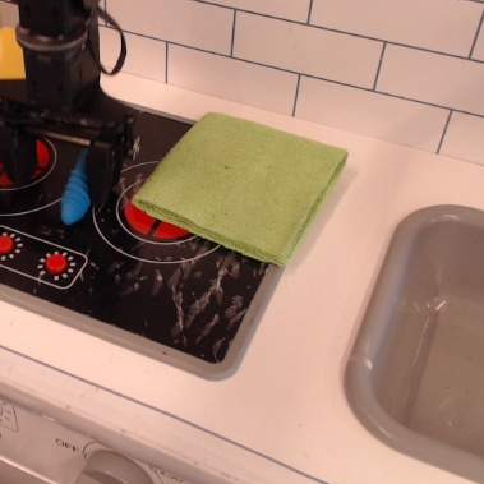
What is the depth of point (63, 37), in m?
0.418
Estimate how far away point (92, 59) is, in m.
0.465
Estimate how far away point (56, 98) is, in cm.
44.5
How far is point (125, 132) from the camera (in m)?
0.455
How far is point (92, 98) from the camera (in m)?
0.459
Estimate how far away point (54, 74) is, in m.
0.435
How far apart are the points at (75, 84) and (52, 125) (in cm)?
3.2
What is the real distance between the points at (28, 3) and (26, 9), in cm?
0.4
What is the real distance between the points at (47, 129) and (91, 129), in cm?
2.7
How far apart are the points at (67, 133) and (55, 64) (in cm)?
5.1
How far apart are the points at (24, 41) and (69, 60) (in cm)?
2.8
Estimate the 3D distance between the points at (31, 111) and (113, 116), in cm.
6.1
